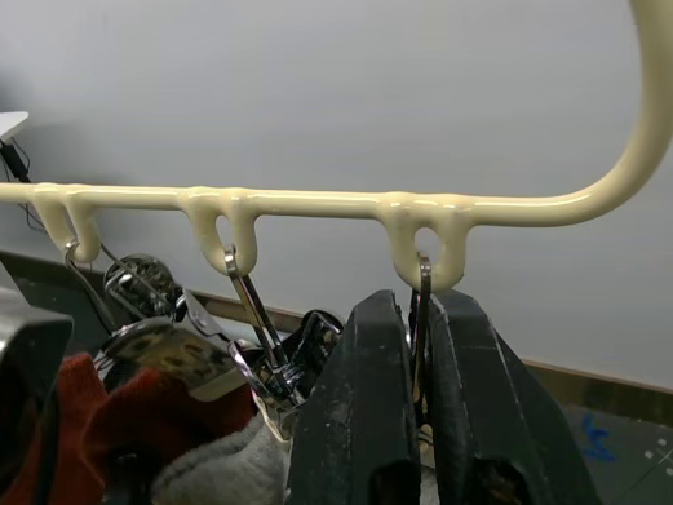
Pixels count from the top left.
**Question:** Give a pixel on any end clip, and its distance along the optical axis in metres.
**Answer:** 421,331, 0.089 meters

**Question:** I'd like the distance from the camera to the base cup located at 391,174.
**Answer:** This image doesn't seem to have a base cup in it.

